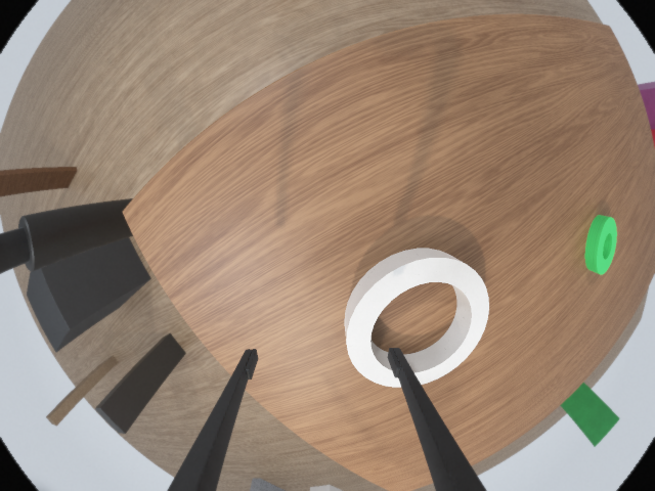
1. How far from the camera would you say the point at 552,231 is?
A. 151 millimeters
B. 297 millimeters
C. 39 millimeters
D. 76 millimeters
A
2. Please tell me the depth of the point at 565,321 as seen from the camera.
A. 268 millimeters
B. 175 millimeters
B
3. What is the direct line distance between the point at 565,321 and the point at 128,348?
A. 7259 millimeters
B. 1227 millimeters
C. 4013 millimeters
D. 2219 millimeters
D
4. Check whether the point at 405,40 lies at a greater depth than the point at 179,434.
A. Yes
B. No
B
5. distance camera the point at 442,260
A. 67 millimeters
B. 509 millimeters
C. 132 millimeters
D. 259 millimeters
C
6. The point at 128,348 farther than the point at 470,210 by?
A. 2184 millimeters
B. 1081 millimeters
B
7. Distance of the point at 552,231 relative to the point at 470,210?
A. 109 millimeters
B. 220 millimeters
A
